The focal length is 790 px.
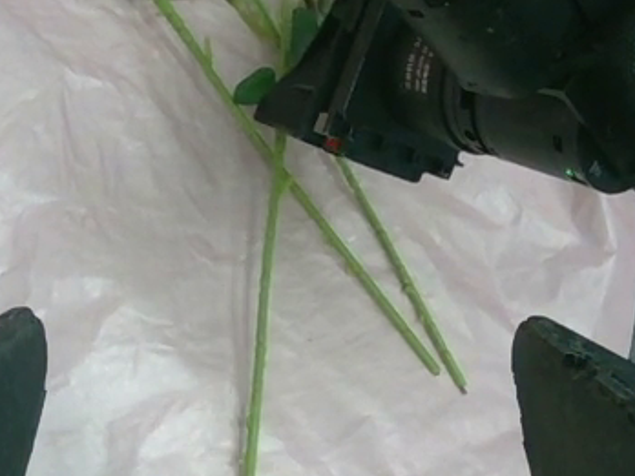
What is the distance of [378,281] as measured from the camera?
1.421ft

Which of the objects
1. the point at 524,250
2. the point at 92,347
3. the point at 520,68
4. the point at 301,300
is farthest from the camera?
the point at 524,250

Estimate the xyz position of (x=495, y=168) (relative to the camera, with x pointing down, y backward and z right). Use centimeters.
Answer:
(-4.3, -49.8, 11.1)

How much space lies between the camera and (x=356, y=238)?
0.436m

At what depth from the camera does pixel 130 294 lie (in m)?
0.365

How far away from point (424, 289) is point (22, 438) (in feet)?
1.084

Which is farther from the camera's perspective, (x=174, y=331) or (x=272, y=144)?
(x=272, y=144)

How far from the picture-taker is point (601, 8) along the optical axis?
0.744 ft

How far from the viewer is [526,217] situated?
1.614 feet

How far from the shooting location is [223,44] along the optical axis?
0.445 meters

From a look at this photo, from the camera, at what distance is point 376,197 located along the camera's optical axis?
1.482 ft

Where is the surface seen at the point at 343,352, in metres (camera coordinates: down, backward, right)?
(0.059, -0.409, 0.013)

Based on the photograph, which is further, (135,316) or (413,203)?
(413,203)

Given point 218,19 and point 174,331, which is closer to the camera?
point 174,331

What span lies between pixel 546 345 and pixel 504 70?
0.432ft

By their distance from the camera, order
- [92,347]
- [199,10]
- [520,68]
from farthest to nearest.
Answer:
[199,10] → [92,347] → [520,68]

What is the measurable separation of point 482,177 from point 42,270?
0.888 feet

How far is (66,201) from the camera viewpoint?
36.5cm

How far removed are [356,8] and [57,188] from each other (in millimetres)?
160

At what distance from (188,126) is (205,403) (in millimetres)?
145

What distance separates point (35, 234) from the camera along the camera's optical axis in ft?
1.159

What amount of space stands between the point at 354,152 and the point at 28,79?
0.536 ft

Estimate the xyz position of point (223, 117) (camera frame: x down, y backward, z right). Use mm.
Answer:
(-65, -425, -51)
